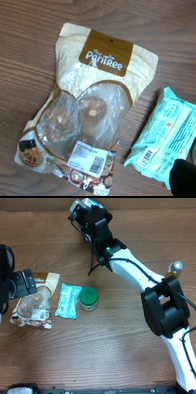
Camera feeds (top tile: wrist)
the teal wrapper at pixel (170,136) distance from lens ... 30.3 cm
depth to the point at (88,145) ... 27.8 cm
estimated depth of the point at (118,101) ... 28.9 cm
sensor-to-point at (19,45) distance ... 30.7 cm
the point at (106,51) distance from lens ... 29.7 cm
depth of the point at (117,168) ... 31.7 cm
